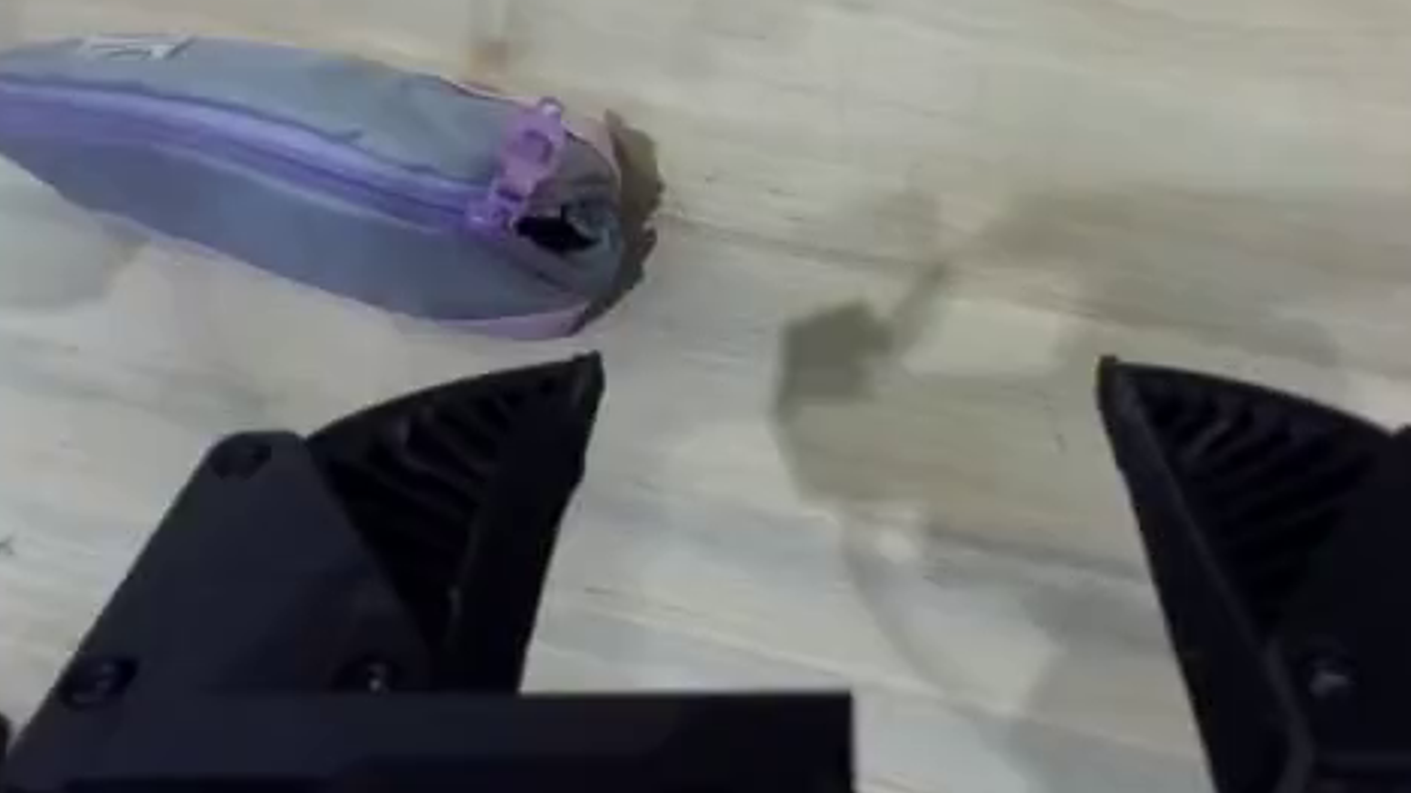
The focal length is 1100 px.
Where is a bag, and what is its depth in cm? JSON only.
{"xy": [284, 182], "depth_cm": 32.8}
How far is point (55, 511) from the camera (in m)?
0.438
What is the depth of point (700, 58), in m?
0.403
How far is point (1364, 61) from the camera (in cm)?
37.6
